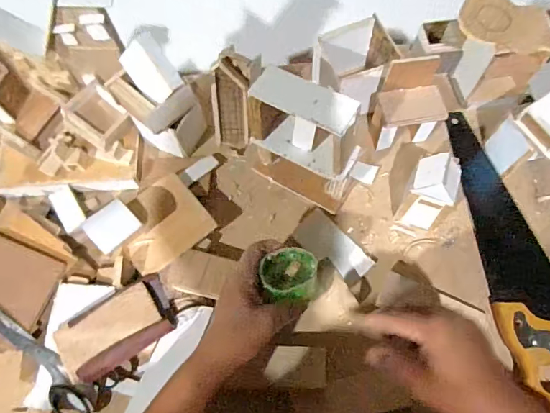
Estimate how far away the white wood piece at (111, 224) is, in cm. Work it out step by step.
Edge pixels: (91, 243), (130, 209)
Actual span ≈ 5.8 cm
Span in pixels = √((130 − 91)² + (243 − 209)²) = 52 px
Focal length ≈ 420 px
Distance = focal length × actual span / span in pixels = 420 × 5.8 / 52 = 46.8 cm
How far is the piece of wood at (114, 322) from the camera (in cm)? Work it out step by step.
Edge pixels: (62, 365), (167, 295)
Actual span ≈ 13.6 cm
Span in pixels = √((167 − 62)² + (365 − 295)²) = 126 px
Distance = focal length × actual span / span in pixels = 420 × 13.6 / 126 = 45.3 cm
